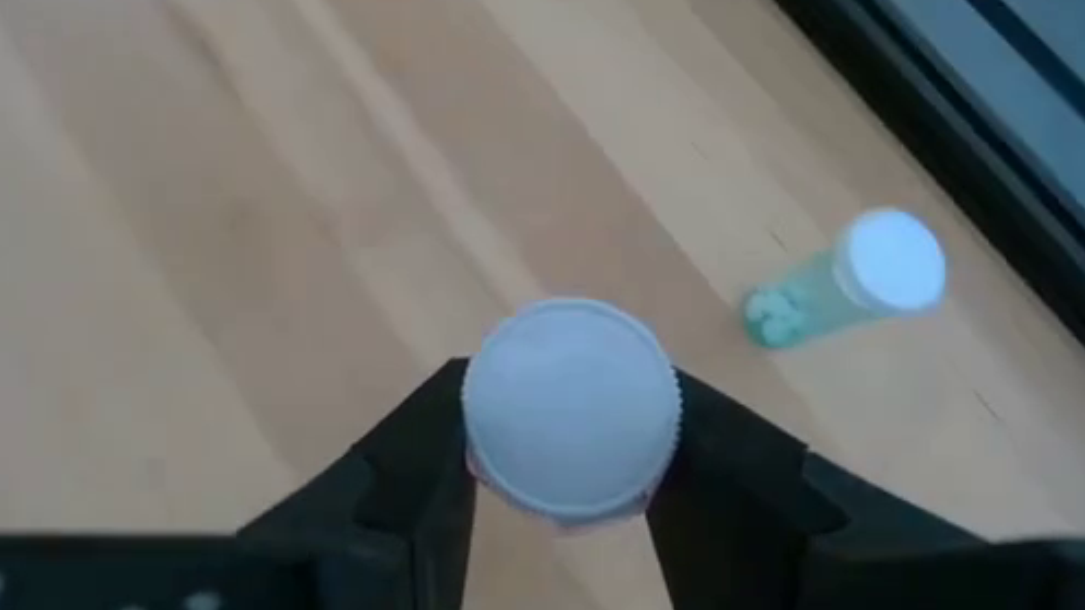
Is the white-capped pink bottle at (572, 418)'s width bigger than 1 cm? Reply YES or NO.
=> YES
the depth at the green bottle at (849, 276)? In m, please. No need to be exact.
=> Approximately 0.18 m.
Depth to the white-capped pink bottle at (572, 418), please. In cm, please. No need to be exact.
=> About 8 cm from the camera.
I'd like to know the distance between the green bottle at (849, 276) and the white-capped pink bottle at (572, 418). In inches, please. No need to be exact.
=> Approximately 5 in.
